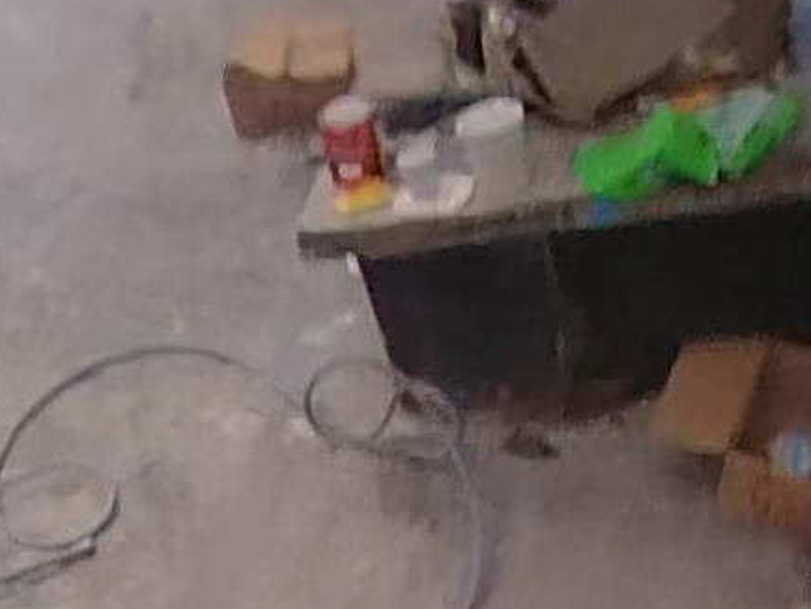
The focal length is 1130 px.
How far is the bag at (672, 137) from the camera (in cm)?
185.3
